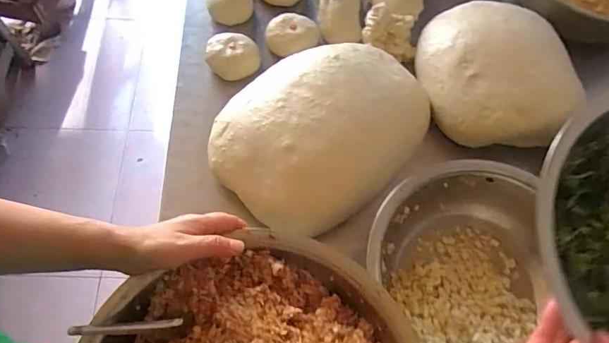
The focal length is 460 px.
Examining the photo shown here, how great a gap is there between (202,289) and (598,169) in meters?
0.393

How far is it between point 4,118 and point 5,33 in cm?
29.7

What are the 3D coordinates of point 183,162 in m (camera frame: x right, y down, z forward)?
(-0.172, -0.013, 0.646)

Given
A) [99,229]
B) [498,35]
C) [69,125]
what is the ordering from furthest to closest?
[69,125] > [498,35] > [99,229]

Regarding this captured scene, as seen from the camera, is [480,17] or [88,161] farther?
[88,161]

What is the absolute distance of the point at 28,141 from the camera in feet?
5.169

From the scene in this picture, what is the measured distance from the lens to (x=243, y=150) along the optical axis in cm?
57.5

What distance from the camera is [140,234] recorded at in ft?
1.425

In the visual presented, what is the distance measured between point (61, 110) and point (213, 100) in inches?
50.58

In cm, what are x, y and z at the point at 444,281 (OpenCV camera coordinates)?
(17.3, 13.6, 57.7)

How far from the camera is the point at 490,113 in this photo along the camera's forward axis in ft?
2.032

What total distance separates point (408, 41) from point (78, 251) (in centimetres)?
56.0

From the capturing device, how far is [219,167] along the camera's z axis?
596mm

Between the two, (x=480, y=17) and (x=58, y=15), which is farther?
(x=58, y=15)

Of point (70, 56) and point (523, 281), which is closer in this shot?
point (523, 281)

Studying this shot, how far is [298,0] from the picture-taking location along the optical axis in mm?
783

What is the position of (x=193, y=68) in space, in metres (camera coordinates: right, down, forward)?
(-0.178, -0.165, 0.723)

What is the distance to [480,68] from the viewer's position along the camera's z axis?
63.4cm

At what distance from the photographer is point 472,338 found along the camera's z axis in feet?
1.786

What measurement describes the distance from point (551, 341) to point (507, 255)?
252mm

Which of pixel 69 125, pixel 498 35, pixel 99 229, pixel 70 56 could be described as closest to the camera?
pixel 99 229

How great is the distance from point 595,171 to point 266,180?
1.126 ft

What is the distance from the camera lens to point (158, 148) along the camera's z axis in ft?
5.311
